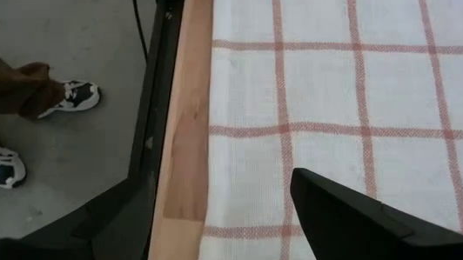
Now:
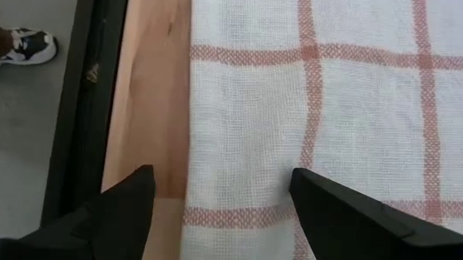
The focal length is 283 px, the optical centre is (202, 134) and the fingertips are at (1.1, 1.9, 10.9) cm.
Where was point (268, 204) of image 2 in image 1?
[259, 225]
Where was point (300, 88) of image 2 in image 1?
[278, 151]
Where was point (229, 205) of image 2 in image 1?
[233, 225]
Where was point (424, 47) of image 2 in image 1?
[364, 121]
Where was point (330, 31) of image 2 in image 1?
[298, 113]
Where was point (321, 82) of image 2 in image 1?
[291, 147]
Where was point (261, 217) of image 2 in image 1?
[254, 233]
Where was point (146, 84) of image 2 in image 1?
[182, 151]
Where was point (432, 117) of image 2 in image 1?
[370, 169]
